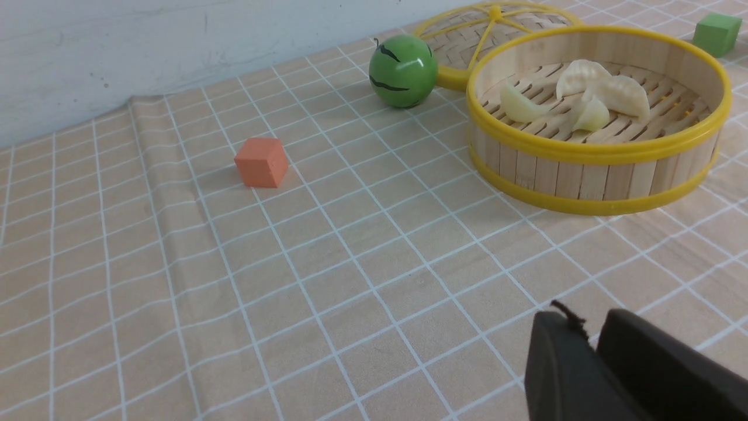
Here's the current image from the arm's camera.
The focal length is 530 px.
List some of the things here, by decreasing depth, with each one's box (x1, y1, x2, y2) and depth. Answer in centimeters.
1. round bamboo steamer basket: [413, 1, 583, 92], 65.1 cm
2. green block: [692, 13, 743, 58], 56.8 cm
3. white dumpling: [556, 59, 611, 100], 50.7 cm
4. orange block: [234, 138, 289, 188], 50.6 cm
5. white dumpling: [500, 83, 550, 123], 48.1 cm
6. white dumpling: [582, 75, 650, 121], 46.8 cm
7. white dumpling: [570, 96, 610, 132], 45.5 cm
8. round bamboo steamer basket: [467, 26, 732, 216], 40.0 cm

